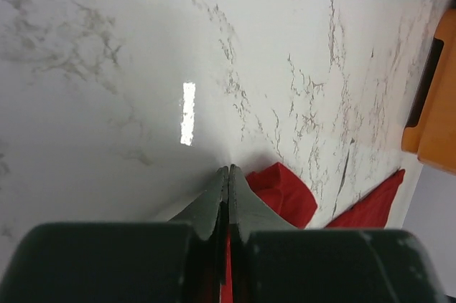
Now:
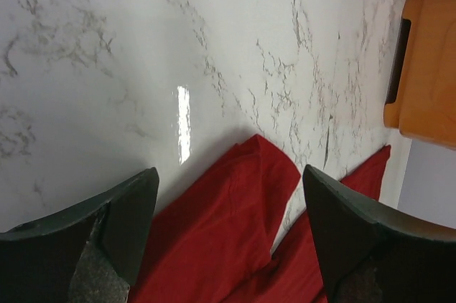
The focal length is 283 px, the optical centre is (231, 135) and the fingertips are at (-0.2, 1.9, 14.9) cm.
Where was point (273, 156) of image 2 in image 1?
[291, 186]
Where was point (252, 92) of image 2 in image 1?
[276, 113]
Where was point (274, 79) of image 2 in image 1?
[301, 99]
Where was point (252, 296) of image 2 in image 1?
out of view
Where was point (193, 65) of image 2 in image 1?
[215, 81]
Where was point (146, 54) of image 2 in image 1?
[160, 67]
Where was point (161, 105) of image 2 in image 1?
[172, 128]
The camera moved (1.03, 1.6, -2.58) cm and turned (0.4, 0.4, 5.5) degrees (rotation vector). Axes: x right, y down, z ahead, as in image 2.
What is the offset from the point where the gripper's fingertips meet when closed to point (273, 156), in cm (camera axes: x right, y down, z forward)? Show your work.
Match in image 1: (291, 186)
Lens distortion: small
Without the rotation = (291, 186) rotated by (-0.4, -0.4, -5.5) degrees = (294, 182)
Disparity in y = 182 - 156 = 26 px
Pixels from centre = 182 - 135 = 47 px
Depth = (focal length · move down - pixels from centre · move ahead) / disparity = (283 · 1.6 - 47 · (-2.58)) / 26 = (452.8 - (-121.26)) / 26 = 574.06 / 26 = 22.1 cm
Right of the camera = (x - centre x) · depth / focal length = (273 - 231) · 22.1 / 283 = 3.3 cm
Down from the camera = (y - centre y) · depth / focal length = (156 - 135) · 22.1 / 283 = 1.6 cm
From the fingertips = (right, down, depth) - fingertips = (3.3, 1.6, 22.1) - (-0.2, 1.9, 14.9) = (3.5, -0.3, 7.2) cm
Between the fingers? no
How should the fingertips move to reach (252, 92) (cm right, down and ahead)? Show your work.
Match in image 1: (276, 113)
Lens distortion: small
Without the rotation = (276, 113) rotated by (-0.4, -0.4, -5.5) degrees = (272, 111)
Disparity in x = 272 - 252 = 20 px
Pixels from centre = 272 - 231 = 41 px
Depth = (focal length · move right - pixels from centre · move ahead) / disparity = (283 · 1.03 - 41 · (-2.58)) / 20 = (291.49 - (-105.78)) / 20 = 397.27 / 20 = 19.9 cm
Right of the camera = (x - centre x) · depth / focal length = (252 - 231) · 19.9 / 283 = 1.5 cm
Down from the camera = (y - centre y) · depth / focal length = (92 - 135) · 19.9 / 283 = -3.0 cm
From the fingertips = (right, down, depth) - fingertips = (1.5, -3.0, 19.9) - (-0.2, 1.9, 14.9) = (1.7, -4.9, 5.0) cm
Between the fingers? no
